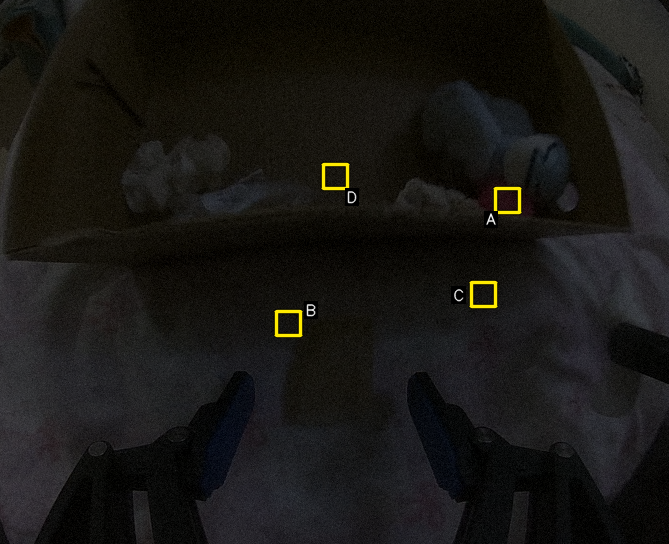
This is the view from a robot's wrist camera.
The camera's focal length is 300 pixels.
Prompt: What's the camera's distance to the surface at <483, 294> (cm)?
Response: 14.9

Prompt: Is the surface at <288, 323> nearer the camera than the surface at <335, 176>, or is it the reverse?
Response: surface at <288, 323>

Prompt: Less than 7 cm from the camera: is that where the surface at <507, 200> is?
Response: no

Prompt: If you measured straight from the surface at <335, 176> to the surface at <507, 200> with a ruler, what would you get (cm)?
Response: 10.1

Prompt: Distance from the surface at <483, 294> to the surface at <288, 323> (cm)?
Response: 10.6

